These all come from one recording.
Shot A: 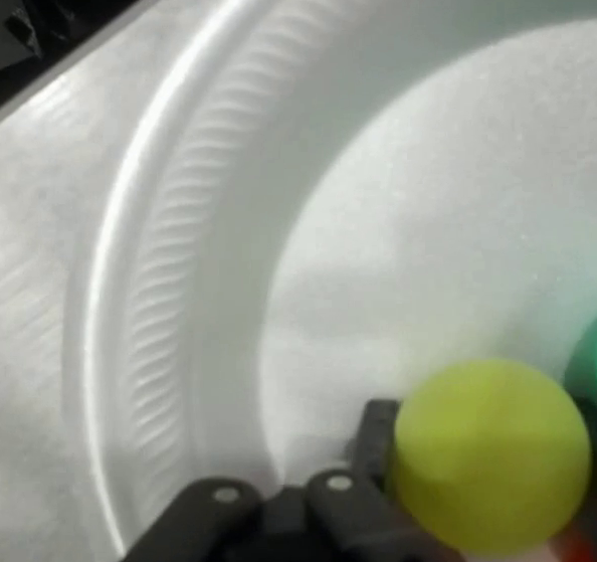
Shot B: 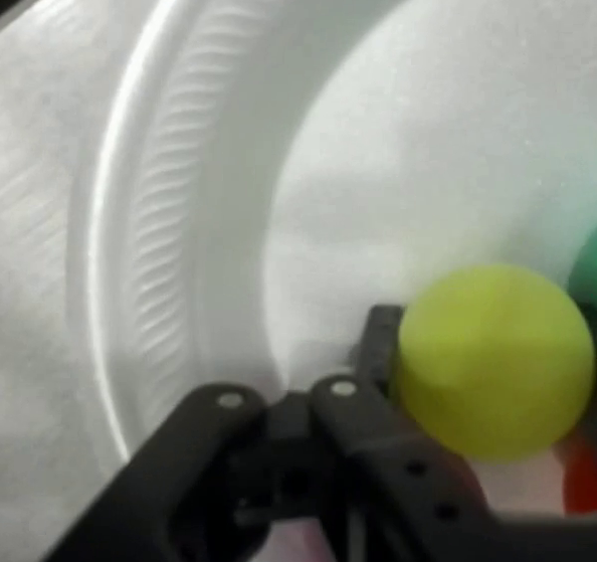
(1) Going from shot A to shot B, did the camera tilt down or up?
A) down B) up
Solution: A
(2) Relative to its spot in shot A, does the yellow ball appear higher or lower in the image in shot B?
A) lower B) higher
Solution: B
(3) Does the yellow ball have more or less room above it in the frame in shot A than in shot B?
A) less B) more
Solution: B
